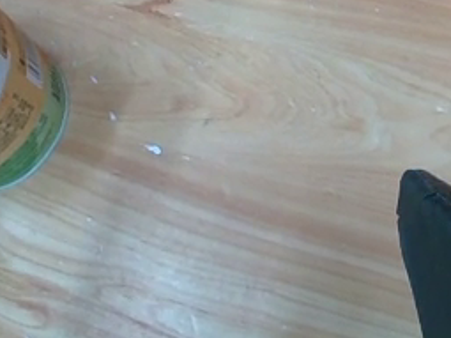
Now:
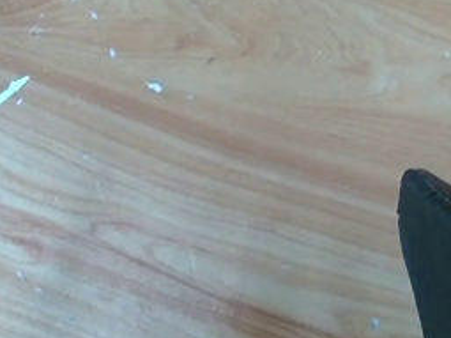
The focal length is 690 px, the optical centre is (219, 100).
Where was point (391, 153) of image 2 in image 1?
[387, 209]
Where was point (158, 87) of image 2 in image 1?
[157, 149]
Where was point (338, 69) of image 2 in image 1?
[332, 127]
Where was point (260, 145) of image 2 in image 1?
[258, 205]
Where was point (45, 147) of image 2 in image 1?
[49, 212]
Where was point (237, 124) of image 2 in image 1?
[235, 185]
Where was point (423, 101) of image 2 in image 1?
[417, 157]
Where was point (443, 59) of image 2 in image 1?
[435, 113]
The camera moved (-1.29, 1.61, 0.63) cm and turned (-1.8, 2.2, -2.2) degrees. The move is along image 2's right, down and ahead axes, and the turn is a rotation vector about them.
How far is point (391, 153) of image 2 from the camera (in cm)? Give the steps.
In image 1: (387, 209)
Lens distortion: small
Without the rotation = (387, 209) rotated by (1.8, -2.2, 2.2) degrees = (355, 192)
Parallax in y = 192 − 153 = 39 px
Pixels from centre = 192 − 100 = 92 px
Depth = (focal length × move down − pixels from centre × move ahead) / parallax = (690 × 1.61 − 92 × 0.63) / 39 = (1110.9 − 57.96) / 39 = 1052.94 / 39 = 27.0 cm
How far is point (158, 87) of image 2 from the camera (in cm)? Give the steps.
In image 1: (157, 149)
Lens distortion: small
Without the rotation = (157, 149) rotated by (1.8, -2.2, 2.2) degrees = (129, 124)
Parallax in y = 124 − 87 = 37 px
Pixels from centre = 124 − 100 = 24 px
Depth = (focal length × move down − pixels from centre × move ahead) / parallax = (690 × 1.61 − 24 × 0.63) / 37 = (1110.9 − 15.12) / 37 = 1095.78 / 37 = 29.6 cm
